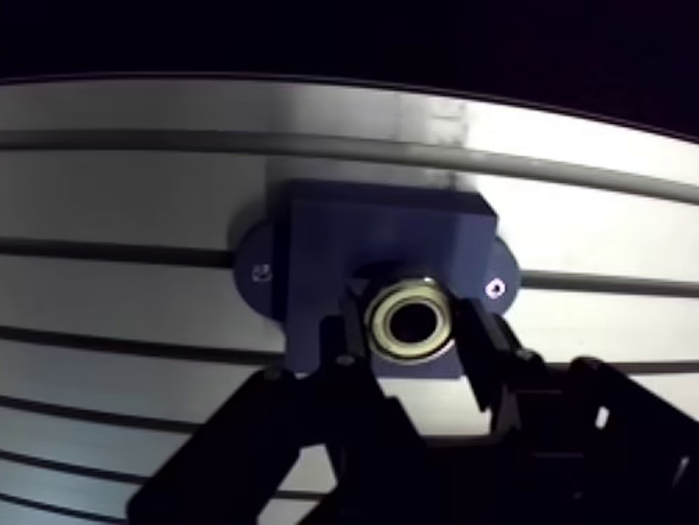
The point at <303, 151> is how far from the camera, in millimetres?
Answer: ~204 millimetres.
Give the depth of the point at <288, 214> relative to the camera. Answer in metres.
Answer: ~0.201 metres.
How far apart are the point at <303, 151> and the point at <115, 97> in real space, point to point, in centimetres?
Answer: ~7.7 centimetres.
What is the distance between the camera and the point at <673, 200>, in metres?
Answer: ~0.217 metres.
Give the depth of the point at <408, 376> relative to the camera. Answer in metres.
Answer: ~0.215 metres.
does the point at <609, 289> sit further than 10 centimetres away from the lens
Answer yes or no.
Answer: Yes.
